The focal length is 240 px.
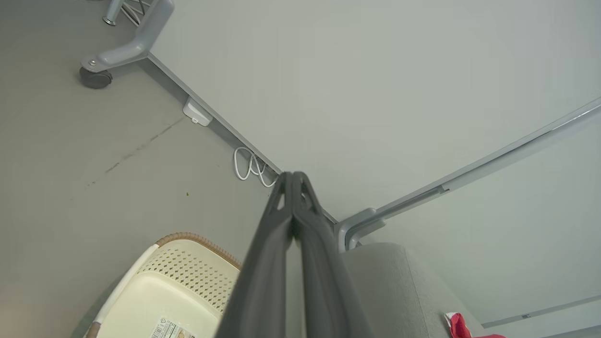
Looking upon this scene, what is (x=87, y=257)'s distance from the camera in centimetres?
40.3

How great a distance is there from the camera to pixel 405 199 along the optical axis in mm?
904

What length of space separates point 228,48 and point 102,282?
24.26 inches

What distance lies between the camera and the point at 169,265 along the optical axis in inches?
17.90

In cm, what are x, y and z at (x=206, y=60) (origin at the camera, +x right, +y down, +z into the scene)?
(-27.6, -32.0, 67.5)

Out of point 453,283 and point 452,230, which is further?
point 453,283

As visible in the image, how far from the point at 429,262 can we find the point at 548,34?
0.96 metres

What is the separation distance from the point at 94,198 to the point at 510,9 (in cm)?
102.9

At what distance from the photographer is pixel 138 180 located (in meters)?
0.54

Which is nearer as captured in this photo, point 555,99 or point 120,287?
point 120,287

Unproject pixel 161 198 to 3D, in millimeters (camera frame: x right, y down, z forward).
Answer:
(-337, 72, 563)

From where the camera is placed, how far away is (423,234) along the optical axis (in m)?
1.00

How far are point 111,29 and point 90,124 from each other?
0.42 m

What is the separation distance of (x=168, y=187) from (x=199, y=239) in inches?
9.96

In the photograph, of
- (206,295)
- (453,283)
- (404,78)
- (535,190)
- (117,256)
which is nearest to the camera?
(117,256)

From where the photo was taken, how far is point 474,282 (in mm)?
1145

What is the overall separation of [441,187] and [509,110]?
32.2cm

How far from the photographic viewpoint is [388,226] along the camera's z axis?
1.00 m

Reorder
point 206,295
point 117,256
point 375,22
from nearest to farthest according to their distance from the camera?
point 117,256
point 206,295
point 375,22

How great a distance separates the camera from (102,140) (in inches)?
20.63

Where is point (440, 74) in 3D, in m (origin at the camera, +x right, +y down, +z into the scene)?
(0.389, -0.263, 0.632)

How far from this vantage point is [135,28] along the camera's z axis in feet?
2.61

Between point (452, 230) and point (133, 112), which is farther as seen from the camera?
point (452, 230)
